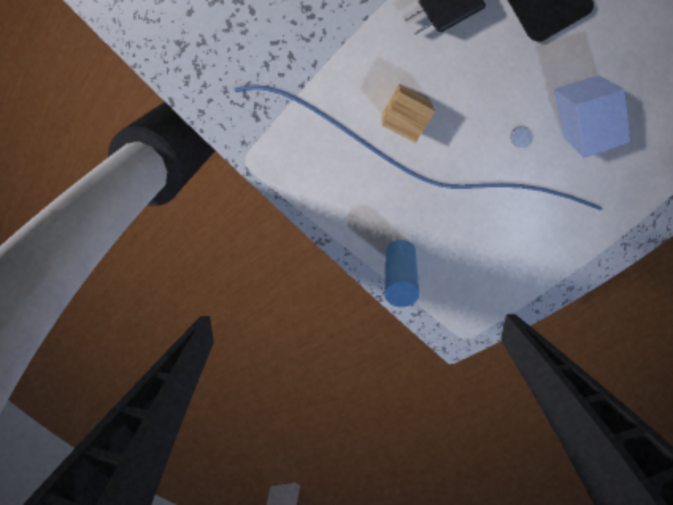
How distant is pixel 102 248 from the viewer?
25.7 centimetres

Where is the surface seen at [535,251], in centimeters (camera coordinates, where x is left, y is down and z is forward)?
(-21.4, 0.3, 39.2)

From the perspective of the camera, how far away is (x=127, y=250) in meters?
1.30

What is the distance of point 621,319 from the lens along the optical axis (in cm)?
125.9

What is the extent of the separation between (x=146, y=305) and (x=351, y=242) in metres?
1.34

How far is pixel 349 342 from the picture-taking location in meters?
1.44

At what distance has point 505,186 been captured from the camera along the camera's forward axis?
34.6cm

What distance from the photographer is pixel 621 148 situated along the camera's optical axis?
1.012ft

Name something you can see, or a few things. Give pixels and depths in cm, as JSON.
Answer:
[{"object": "cube", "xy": [592, 115], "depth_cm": 25.2}, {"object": "cylinder", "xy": [400, 273], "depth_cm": 35.9}, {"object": "plug", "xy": [449, 3], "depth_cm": 24.0}, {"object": "coin", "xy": [521, 137], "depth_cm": 31.7}, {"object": "block", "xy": [407, 113], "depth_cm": 29.0}]

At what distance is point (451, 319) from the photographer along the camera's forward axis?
464 millimetres

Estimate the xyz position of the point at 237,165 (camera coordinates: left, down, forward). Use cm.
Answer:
(9.6, -8.3, 36.9)

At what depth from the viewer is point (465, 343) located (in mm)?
489
